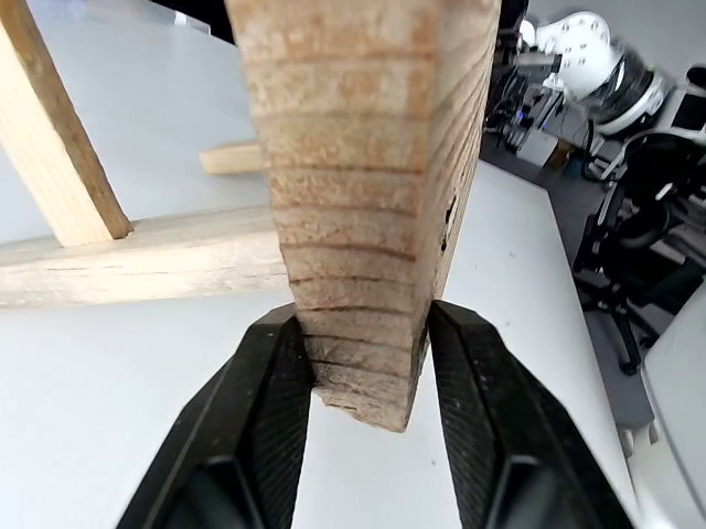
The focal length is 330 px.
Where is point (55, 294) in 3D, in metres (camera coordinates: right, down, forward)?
(-0.137, 0.004, 0.148)

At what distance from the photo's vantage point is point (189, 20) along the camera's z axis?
0.691 metres

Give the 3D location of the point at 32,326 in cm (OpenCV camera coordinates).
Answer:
(-16.1, 1.9, 16.1)

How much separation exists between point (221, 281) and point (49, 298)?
3.66 inches

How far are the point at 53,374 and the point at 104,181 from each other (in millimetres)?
91

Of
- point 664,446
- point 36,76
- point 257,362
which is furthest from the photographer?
point 664,446

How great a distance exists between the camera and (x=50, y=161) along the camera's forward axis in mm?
116

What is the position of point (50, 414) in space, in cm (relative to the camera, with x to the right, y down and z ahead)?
(-13.2, 5.4, 13.9)

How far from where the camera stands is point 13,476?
0.398 feet

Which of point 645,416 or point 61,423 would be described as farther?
point 645,416

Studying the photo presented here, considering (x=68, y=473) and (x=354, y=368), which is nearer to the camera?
(x=354, y=368)

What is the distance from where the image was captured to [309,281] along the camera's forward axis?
7.4 cm

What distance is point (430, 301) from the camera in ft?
0.304

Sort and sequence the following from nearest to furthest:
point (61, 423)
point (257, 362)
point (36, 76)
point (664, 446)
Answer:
point (257, 362), point (36, 76), point (61, 423), point (664, 446)

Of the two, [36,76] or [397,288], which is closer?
[397,288]

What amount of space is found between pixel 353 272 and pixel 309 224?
0.044ft

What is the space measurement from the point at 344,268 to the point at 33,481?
151mm

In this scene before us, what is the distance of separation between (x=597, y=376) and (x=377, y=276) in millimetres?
285

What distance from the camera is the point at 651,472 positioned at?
0.724 feet

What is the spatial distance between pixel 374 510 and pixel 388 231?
0.141 m

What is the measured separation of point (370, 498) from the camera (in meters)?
0.154

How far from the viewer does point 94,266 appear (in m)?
0.135

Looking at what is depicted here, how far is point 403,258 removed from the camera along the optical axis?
66 millimetres
